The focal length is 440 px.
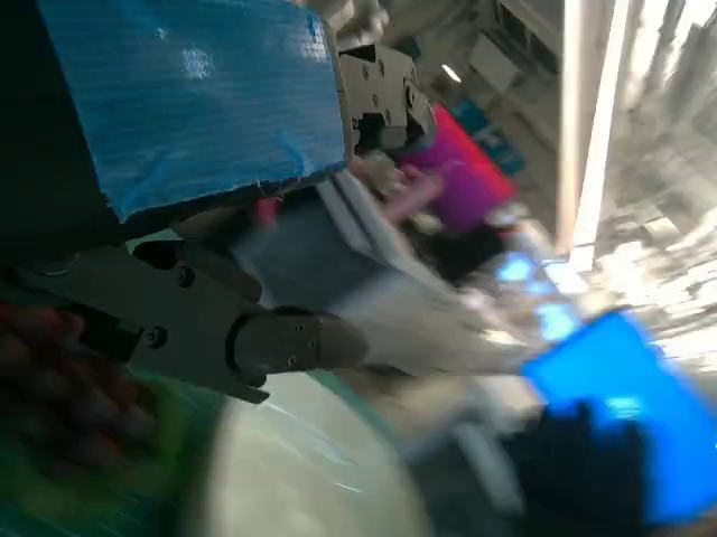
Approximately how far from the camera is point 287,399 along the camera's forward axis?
370mm

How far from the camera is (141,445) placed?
0.24 m

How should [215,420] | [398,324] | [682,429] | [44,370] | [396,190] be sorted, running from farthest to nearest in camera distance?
[398,324]
[396,190]
[682,429]
[215,420]
[44,370]

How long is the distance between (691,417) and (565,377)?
0.34 metres

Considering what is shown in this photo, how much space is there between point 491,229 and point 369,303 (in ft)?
2.42

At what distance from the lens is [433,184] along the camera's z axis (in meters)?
1.69

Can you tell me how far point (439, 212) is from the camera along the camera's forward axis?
2.01 meters

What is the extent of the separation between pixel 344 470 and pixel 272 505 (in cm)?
10.3

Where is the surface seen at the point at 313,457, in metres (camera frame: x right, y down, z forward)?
(-0.040, 0.170, 0.399)

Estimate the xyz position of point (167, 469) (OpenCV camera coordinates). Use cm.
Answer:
(-11.2, 11.7, 25.7)

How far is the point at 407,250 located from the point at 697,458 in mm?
1101

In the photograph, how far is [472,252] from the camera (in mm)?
2198

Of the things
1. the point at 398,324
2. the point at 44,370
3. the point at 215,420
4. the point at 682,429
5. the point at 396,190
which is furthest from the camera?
the point at 398,324

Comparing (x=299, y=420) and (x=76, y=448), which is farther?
(x=299, y=420)

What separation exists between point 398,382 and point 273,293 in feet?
4.74

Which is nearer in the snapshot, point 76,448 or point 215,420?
point 76,448

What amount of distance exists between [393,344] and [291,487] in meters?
2.37

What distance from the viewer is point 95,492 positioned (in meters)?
0.23

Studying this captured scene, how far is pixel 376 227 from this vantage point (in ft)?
5.27

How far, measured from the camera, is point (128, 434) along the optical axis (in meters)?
0.24

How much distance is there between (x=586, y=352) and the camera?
1348 mm

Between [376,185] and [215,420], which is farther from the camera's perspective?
[376,185]

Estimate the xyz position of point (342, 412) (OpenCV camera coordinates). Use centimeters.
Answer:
(-1.4, 13.3, 41.2)
